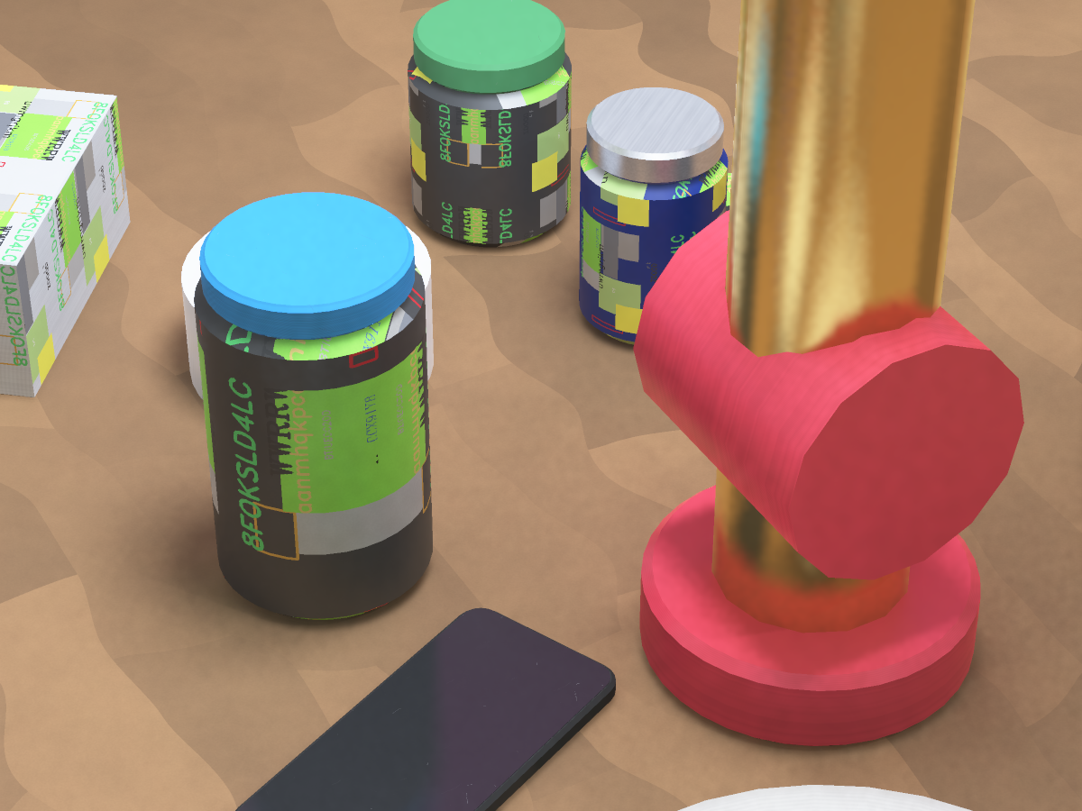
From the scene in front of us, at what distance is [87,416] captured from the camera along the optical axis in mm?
1158

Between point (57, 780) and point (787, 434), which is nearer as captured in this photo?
point (787, 434)

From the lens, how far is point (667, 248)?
1161mm

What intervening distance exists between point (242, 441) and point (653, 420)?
0.217 m

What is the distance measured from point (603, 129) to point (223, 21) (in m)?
0.347

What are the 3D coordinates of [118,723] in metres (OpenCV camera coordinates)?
(-0.155, 0.117, 1.010)

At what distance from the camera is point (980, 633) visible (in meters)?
1.049

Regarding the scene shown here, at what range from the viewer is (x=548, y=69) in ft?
3.987

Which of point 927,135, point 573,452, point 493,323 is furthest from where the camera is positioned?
point 493,323

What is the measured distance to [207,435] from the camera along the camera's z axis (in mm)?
1031

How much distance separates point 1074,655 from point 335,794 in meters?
0.286

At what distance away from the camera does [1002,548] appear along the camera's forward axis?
1.089m

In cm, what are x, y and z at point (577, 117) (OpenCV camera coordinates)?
(1.8, -14.2, 135.2)

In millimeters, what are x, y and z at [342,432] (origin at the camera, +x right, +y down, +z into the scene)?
(-72, 10, 995)

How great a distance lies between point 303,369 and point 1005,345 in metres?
0.364

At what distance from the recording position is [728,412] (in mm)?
945

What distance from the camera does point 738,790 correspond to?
38.65 inches

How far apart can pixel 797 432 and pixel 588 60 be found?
1.705ft

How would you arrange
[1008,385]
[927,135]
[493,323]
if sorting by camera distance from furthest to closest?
[493,323]
[1008,385]
[927,135]

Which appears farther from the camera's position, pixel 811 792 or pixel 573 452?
pixel 573 452

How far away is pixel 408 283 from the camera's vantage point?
99.0 cm

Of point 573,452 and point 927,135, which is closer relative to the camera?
point 927,135

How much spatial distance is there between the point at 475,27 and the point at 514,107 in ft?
0.147
